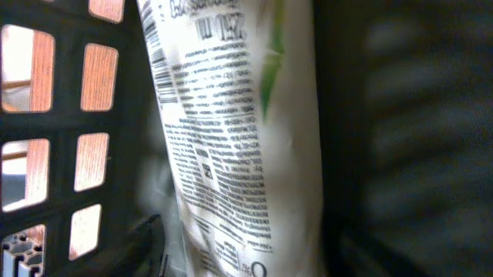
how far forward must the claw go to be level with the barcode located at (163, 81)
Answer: 1.0 centimeters.
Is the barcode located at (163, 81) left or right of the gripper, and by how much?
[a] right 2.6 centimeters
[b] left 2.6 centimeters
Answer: [b] left 2.6 centimeters
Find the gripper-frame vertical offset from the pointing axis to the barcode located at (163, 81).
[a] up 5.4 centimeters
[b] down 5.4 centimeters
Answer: [a] up 5.4 centimeters
